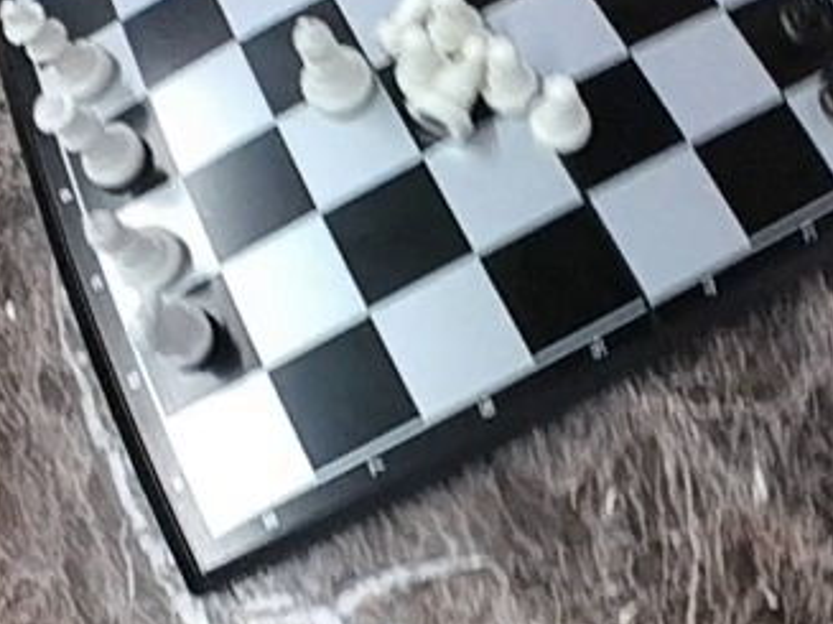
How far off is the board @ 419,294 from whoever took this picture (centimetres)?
22.6 cm
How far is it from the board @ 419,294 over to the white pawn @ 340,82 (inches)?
2.5 in
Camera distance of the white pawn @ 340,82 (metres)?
0.230 m
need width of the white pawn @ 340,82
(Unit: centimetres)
1.8 cm
